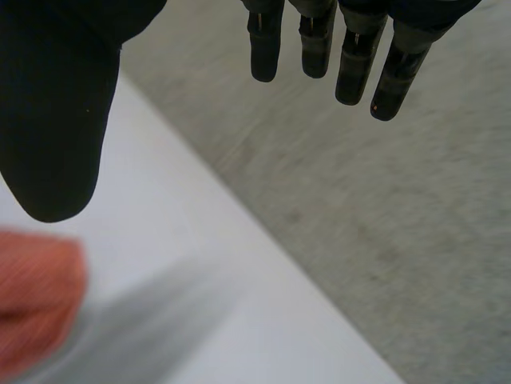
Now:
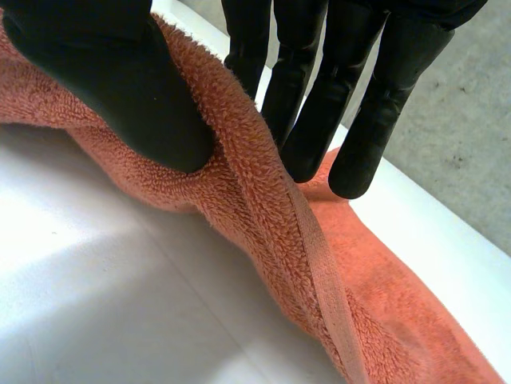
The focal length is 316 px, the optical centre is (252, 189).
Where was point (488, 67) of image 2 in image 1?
[316, 148]
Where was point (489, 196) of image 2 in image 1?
[313, 247]
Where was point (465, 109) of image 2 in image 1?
[300, 176]
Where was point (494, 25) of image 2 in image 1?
[321, 118]
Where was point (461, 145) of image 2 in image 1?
[297, 204]
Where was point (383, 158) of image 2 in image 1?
[240, 208]
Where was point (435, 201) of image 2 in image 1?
[276, 247]
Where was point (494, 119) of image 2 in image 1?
[319, 188]
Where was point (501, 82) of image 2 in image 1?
[324, 160]
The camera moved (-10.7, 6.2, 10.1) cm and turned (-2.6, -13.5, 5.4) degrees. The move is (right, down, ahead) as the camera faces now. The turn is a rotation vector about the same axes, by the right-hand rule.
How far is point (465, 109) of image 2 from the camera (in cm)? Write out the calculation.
In image 1: (300, 176)
Lens distortion: small
Corrected for the turn = (300, 176) rotated by (2.6, 13.5, -5.4) degrees = (378, 152)
Parallax in x = 378 - 465 = -87 px
Pixels from centre = 378 - 252 = 126 px
Depth = (focal length * move right - pixels from centre * move ahead) / parallax = (316 * (-10.7) - 126 * 10.1) / (-87) = (-3381.2 - 1272.6) / (-87) = -4653.8 / (-87) = 53.5 cm
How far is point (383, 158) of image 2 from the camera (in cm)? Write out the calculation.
In image 1: (240, 208)
Lens distortion: small
Corrected for the turn = (240, 208) rotated by (2.6, 13.5, -5.4) degrees = (316, 191)
Parallax in x = 316 - 383 = -67 px
Pixels from centre = 316 - 252 = 64 px
Depth = (focal length * move right - pixels from centre * move ahead) / parallax = (316 * (-10.7) - 64 * 10.1) / (-67) = (-3381.2 - 646.4) / (-67) = -4027.6 / (-67) = 60.1 cm
